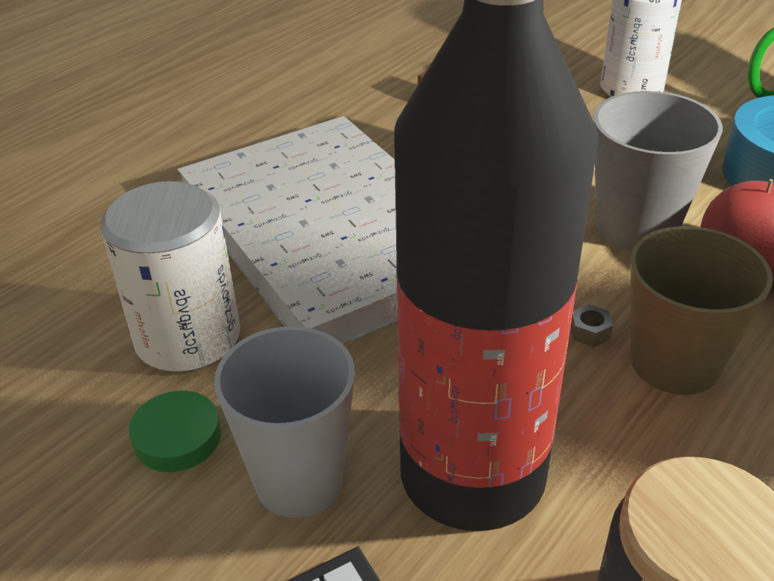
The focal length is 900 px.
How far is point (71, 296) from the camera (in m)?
0.671
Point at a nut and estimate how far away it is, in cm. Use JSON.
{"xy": [594, 319], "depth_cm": 63.1}
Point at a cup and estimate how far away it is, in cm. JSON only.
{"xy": [645, 176], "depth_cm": 64.3}
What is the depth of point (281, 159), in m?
0.759
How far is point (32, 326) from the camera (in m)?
0.647
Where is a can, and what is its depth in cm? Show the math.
Location: (172, 274)
Edge pixels: (150, 184), (202, 367)
Span in the image = √((202 − 150)² + (367 − 184)²) = 190 px
Actual span ≈ 12.6 cm
Depth = focal length × actual span ÷ span in the image = 900 × 12.6 ÷ 190 = 59.7 cm
